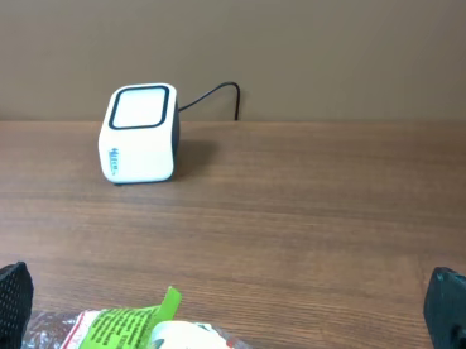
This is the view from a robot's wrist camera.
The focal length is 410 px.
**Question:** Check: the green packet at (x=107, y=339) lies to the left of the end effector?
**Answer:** yes

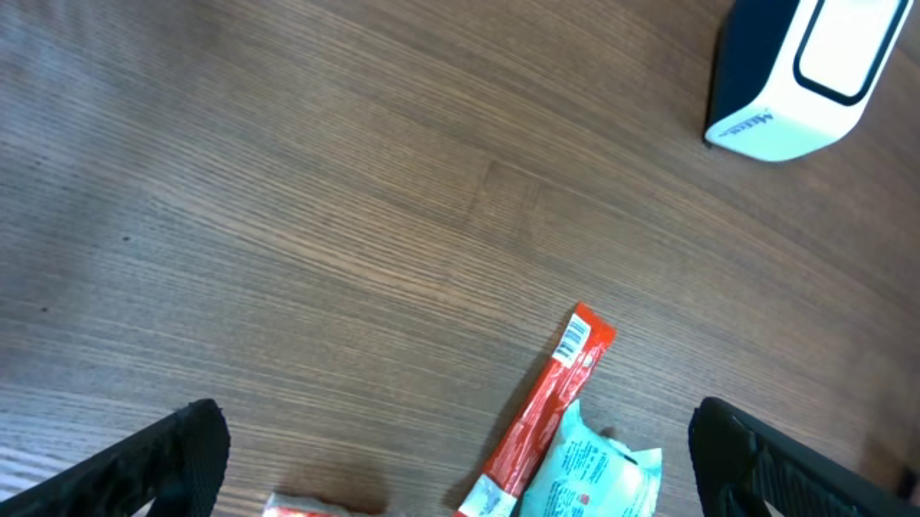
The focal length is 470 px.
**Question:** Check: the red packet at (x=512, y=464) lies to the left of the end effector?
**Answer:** no

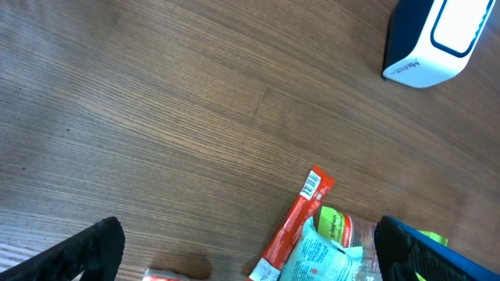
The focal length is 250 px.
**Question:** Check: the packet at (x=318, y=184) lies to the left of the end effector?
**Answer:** no

